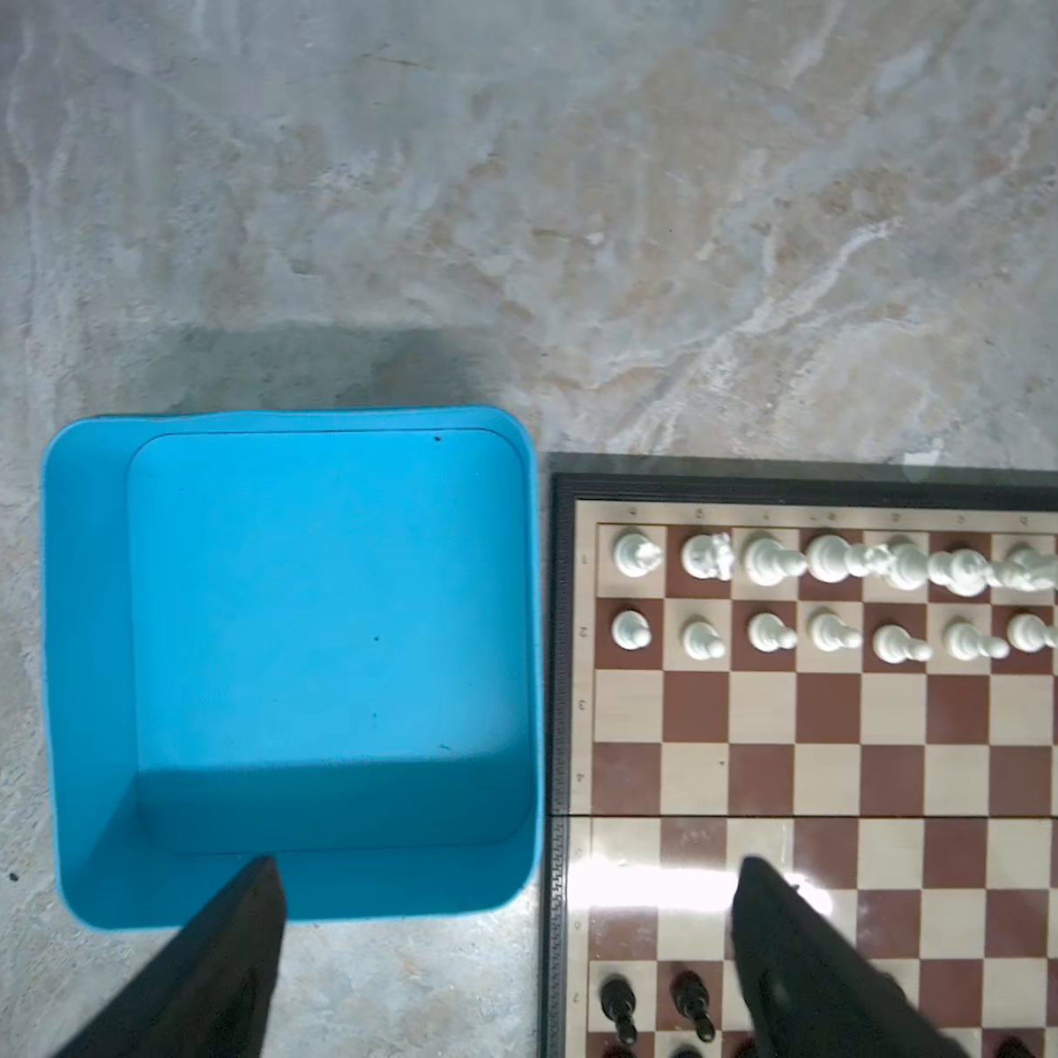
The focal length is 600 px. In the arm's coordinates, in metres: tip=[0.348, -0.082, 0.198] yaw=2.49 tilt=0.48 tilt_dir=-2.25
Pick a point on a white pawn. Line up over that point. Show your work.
White pawn: pixel (768, 633)
Going straight down, the gripper lands at: (494, 666)
Gap right in the picture ≈ 0.121 m
Gap up in the picture ≈ 0.016 m
Picture right, in the arm's axes = (cos(yaw), sin(yaw)) = (cos(2.49), sin(2.49)) = (-0.795, 0.606)
Picture up, in the arm's axes = (-sin(yaw), cos(yaw)) = (-0.606, -0.795)
Move = gap right × picture right + gap up × picture up = 0.121 × (-0.795, 0.606) + 0.016 × (-0.606, -0.795) = (-0.106, 0.061) m
Goal = tip + move = (0.348, -0.082) + (-0.106, 0.061) = (0.242, -0.021) m
Length of the move = √((-0.106)² + 0.061²) = 0.122 m
Lined up before moving (within 0.02 m)? 0.122 ≥ 0.02, so no
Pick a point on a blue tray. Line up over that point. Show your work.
Blue tray: pixel (292, 567)
Going straight down, the gripper lands at: (494, 666)
Gap right in the picture ≈ -0.094 m
Gap up in the picture ≈ 0.044 m
Picture right, in the arm's axes = (cos(yaw), sin(yaw)) = (cos(2.49), sin(2.49)) = (-0.795, 0.606)
Picture up, in the arm's axes = (-sin(yaw), cos(yaw)) = (-0.606, -0.795)
Move = gap right × picture right + gap up × picture up = -0.094 × (-0.795, 0.606) + 0.044 × (-0.606, -0.795) = (0.048, -0.092) m
Goal = tip + move = (0.348, -0.082) + (0.048, -0.092) = (0.396, -0.174) m
Length of the move = √(0.048² + (-0.092)²) = 0.104 m
Lined up before moving (within 0.02 m)? 0.104 ≥ 0.02, so no
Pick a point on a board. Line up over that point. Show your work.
Board: pixel (944, 791)
Going straight down, the gripper lands at: (494, 666)
Gap right in the picture ≈ 0.210 m
Gap up in the picture ≈ -0.055 m
Picture right, in the arm's axes = (cos(yaw), sin(yaw)) = (cos(2.49), sin(2.49)) = (-0.795, 0.606)
Picture up, in the arm's axes = (-sin(yaw), cos(yaw)) = (-0.606, -0.795)
Move = gap right × picture right + gap up × picture up = 0.210 × (-0.795, 0.606) + (-0.055) × (-0.606, -0.795) = (-0.134, 0.171) m
Goal = tip + move = (0.348, -0.082) + (-0.134, 0.171) = (0.214, 0.089) m
Length of the move = √((-0.134)² + 0.171²) = 0.217 m
Lined up before moving (within 0.02 m)? 0.217 ≥ 0.02, so no
